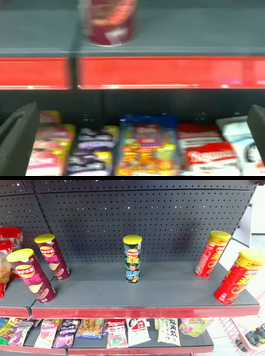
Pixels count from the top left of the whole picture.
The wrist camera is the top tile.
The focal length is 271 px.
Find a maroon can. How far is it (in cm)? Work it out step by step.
Pixel: (105, 6)
Opposite edges: (81, 9), (135, 9)
Size in the image = 135 - 81 = 54 px
Real size ~ 6.6 cm
Distance from the camera = focal length * real size / size in the image = 271 * 6.6 / 54 = 33.1 cm
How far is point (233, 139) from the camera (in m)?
0.711
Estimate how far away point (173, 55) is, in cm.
32.9
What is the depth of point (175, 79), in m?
0.336
